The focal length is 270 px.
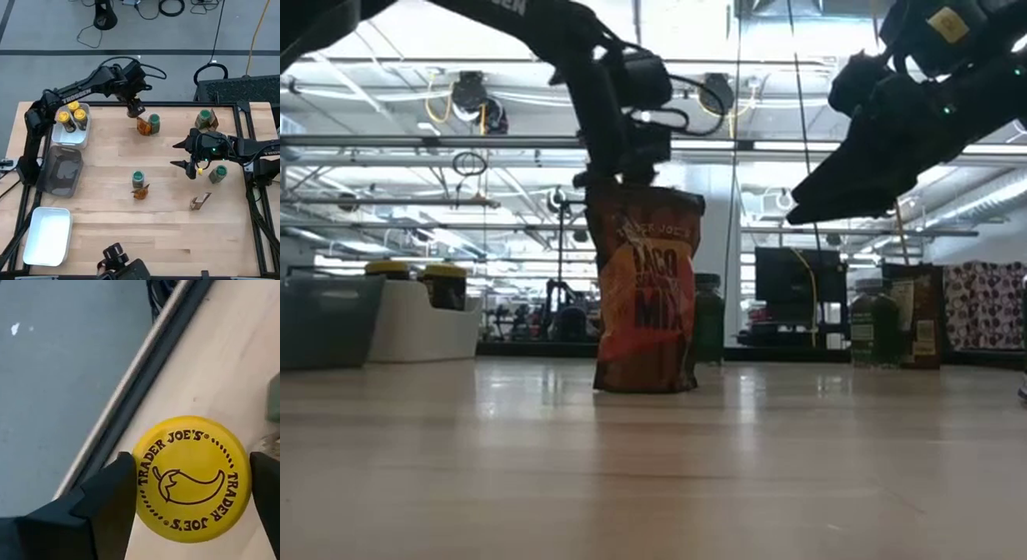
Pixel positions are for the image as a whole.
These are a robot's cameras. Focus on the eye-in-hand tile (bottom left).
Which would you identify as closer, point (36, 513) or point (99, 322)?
point (36, 513)

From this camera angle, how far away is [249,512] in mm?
241

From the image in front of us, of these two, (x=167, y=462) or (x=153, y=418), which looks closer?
(x=167, y=462)

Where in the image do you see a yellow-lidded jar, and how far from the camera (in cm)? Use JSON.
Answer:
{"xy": [189, 479], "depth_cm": 9.5}

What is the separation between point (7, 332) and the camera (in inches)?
50.67

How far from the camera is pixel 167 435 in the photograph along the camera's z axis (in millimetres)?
99

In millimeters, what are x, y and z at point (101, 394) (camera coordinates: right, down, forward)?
(-158, -106, 1149)

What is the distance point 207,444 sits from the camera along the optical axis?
9.6 centimetres

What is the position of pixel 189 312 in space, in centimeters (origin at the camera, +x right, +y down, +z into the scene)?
(4.8, -10.4, 25.7)

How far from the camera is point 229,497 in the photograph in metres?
0.09

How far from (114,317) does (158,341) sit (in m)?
0.97

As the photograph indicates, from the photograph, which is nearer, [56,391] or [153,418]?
[153,418]

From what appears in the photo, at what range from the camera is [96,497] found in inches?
2.76

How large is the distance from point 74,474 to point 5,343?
122.5cm

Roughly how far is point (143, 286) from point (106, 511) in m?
1.21

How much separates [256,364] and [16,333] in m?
1.27

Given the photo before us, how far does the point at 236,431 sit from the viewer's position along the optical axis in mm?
249

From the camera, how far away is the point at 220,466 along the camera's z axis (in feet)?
0.31
